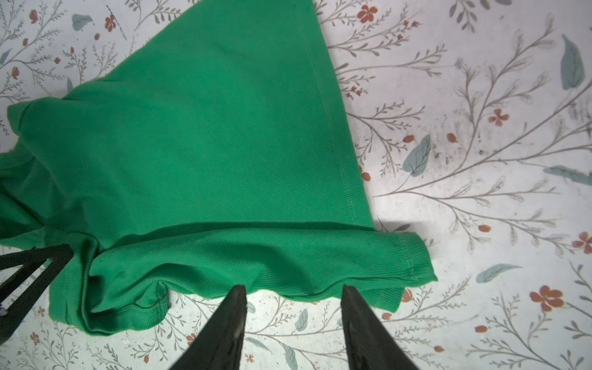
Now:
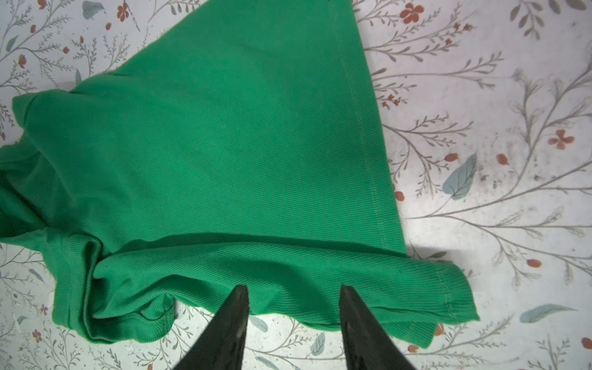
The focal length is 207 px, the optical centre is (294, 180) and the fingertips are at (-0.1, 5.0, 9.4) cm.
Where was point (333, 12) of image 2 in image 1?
[299, 15]
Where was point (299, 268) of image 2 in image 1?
[280, 248]
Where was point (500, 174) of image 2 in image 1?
[451, 151]
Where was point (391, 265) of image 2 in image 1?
[360, 239]
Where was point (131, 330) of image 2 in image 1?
[127, 321]
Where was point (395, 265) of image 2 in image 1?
[363, 238]
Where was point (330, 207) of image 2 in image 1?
[305, 191]
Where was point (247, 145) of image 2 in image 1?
[229, 139]
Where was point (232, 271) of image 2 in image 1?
[218, 254]
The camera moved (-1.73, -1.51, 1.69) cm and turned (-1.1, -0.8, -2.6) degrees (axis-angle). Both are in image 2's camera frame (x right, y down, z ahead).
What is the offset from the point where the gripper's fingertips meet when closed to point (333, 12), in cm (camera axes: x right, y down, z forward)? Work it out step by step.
In image 1: (299, 15)
Lens distortion: small
Corrected for the turn = (299, 15) rotated by (1.1, 0.8, 2.6) degrees = (310, 9)
Shift in x = 310 - 333 = -23 px
Pixels from centre = 310 - 294 = 16 px
Depth = (focal length * move right - pixels from centre * move ahead) / shift = (207 * (-1.73) - 16 * 1.69) / (-23) = (-358.11 - 27.04) / (-23) = -385.15 / (-23) = 16.7 cm
Right of the camera ≈ 3.2 cm
Down from the camera ≈ -12.7 cm
Offset = (right, down, depth) - fingertips = (3.2, -12.7, 16.7) - (-0.1, 5.0, 9.4) = (3.3, -17.7, 7.3) cm
Is that point where the fingertips would close? no
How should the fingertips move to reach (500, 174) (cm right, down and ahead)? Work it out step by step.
In image 1: (451, 151)
Lens distortion: small
Corrected for the turn = (451, 151) rotated by (1.1, 0.8, 2.6) degrees = (457, 154)
Shift in x = 457 - 500 = -43 px
Pixels from centre = 457 - 294 = 163 px
Depth = (focal length * move right - pixels from centre * move ahead) / shift = (207 * (-1.73) - 163 * 1.69) / (-43) = (-358.11 - 275.47) / (-43) = -633.58 / (-43) = 14.7 cm
Right of the camera = (x - centre x) * depth / focal length = (500 - 294) * 14.7 / 207 = 14.6 cm
Down from the camera = (y - centre y) * depth / focal length = (174 - 180) * 14.7 / 207 = -0.4 cm
Offset = (right, down, depth) - fingertips = (14.6, -0.4, 14.7) - (-0.1, 5.0, 9.4) = (14.7, -5.4, 5.3) cm
Is that point where the fingertips would close? no
